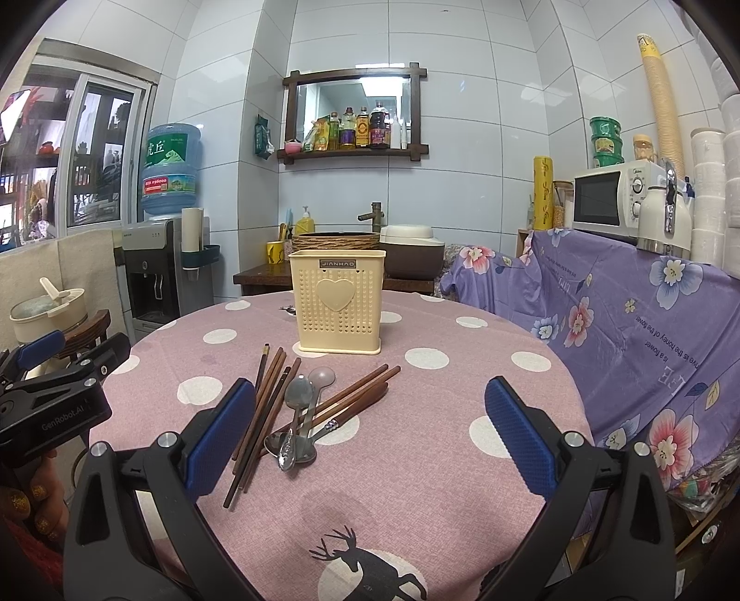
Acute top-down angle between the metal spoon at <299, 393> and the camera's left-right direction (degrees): 89 degrees
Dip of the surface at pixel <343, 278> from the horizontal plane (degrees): 89 degrees
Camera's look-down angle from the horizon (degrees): 16 degrees
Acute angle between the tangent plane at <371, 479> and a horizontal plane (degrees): 0 degrees
